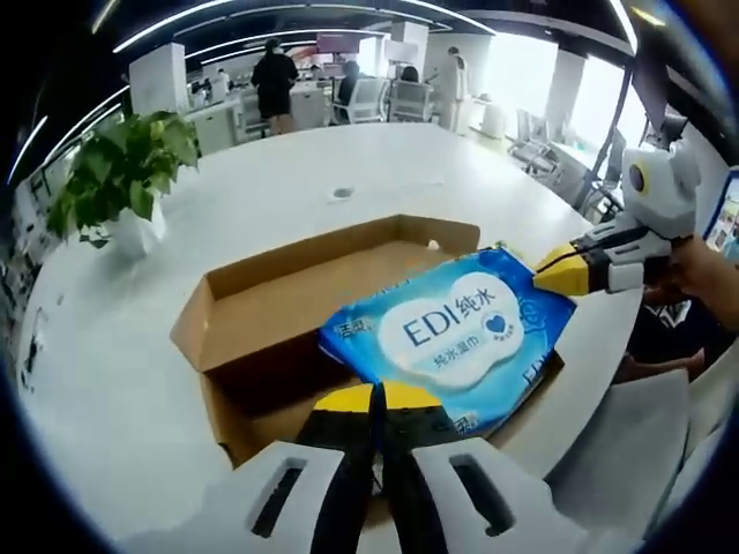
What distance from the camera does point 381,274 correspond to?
0.881ft

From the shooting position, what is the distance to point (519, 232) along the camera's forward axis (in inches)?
18.02

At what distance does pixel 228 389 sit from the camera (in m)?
0.176

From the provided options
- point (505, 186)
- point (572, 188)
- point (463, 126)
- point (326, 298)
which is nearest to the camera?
point (326, 298)

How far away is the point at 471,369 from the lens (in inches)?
5.20

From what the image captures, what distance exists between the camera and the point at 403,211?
1.520 ft

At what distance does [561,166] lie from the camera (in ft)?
6.064

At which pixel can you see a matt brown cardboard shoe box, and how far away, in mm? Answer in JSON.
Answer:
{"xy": [290, 289], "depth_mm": 272}

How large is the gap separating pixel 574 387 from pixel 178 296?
0.614 metres

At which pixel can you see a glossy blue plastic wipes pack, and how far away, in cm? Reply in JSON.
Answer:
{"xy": [450, 342], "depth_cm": 14.6}

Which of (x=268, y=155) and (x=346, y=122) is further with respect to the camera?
(x=346, y=122)

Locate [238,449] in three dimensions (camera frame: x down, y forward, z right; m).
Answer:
(0.138, 0.132, -0.111)

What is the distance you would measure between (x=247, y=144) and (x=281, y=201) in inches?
21.37

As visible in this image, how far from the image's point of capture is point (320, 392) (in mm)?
230

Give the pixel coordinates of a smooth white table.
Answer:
[140,368]

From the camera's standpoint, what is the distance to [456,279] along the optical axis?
0.589 ft

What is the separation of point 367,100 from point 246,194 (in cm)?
237.9

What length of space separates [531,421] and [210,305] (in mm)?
418

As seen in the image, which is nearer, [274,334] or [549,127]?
[274,334]

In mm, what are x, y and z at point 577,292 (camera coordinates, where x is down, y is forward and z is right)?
(13, 139, 152)
